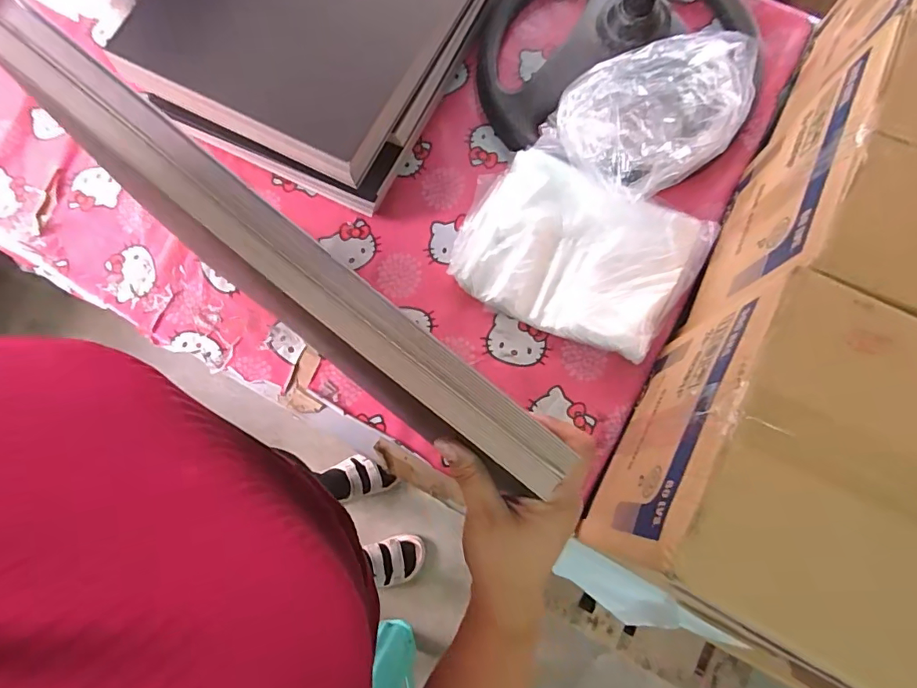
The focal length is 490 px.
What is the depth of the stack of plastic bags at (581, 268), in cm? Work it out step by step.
Edges: (469, 214), (678, 302)
Actual span ≈ 31.0 cm
Apparent span = √((678 − 469)² + (302 − 214)²) = 227 px
Depth = focal length × actual span ÷ apparent span = 490 × 31.0 ÷ 227 = 66.9 cm
